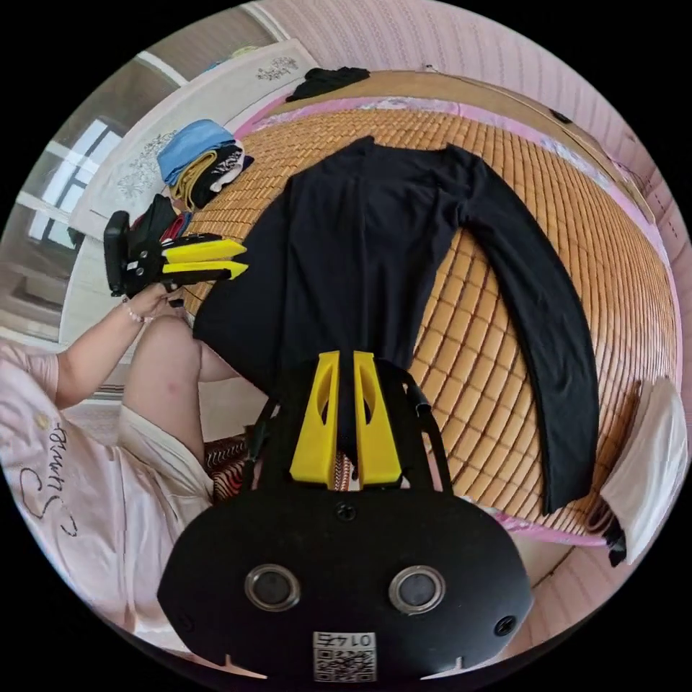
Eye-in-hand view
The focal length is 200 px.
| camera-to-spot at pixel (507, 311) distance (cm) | 19.5 |
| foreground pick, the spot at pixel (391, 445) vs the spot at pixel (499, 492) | spot at pixel (391, 445) |
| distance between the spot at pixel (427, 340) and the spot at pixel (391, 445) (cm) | 17.7 |
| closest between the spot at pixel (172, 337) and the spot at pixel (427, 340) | spot at pixel (427, 340) |
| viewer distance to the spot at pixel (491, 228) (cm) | 20.3 |
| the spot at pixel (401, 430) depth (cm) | 7.2 |
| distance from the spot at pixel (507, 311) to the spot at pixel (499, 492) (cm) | 21.8 |
